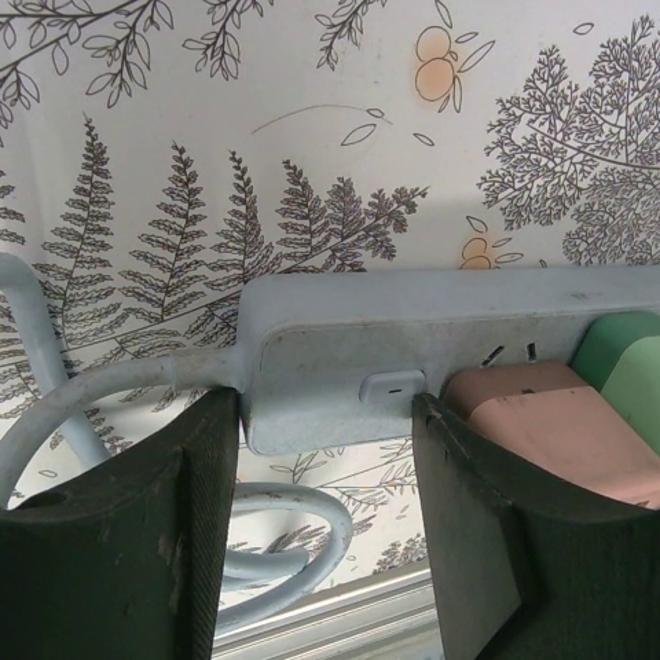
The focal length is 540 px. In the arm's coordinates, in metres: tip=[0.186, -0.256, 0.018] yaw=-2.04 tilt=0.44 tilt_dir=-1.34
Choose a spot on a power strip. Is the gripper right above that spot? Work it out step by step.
Power strip: pixel (341, 347)
Where the gripper would land: (323, 398)
Offset right in the image ≈ 0.002 m
Offset up in the image ≈ 0.023 m
Image right, in the arm's axes = (cos(yaw), sin(yaw)) = (cos(-2.04), sin(-2.04)) = (-0.452, -0.892)
Image up, in the arm's axes = (-sin(yaw), cos(yaw)) = (0.892, -0.452)
Move = offset right × image right + offset up × image up = 0.002 × (-0.452, -0.892) + 0.023 × (0.892, -0.452) = (0.020, -0.012) m
Target = tip + move = (0.186, -0.256) + (0.020, -0.012) = (0.206, -0.268) m
Length of the move = √(0.020² + (-0.012)²) = 0.023 m
Lined up (within 0.02 m)? 0.023 ≥ 0.02, so no
